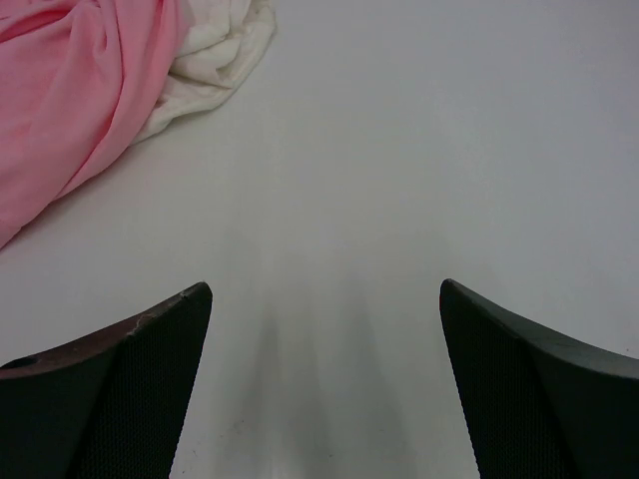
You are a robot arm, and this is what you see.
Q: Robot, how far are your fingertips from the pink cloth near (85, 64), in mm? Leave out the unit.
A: 243
